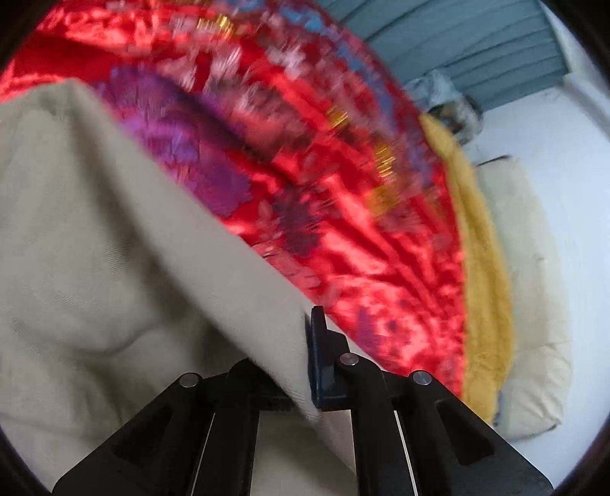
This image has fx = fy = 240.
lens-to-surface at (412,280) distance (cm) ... 34.1
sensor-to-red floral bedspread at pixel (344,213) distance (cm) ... 25.1
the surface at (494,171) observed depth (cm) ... 110.7
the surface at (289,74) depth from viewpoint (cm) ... 23.6
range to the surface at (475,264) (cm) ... 71.8
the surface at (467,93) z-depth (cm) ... 143.1
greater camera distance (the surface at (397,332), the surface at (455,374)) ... surface at (455,374)
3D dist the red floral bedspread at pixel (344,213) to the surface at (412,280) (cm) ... 17.8
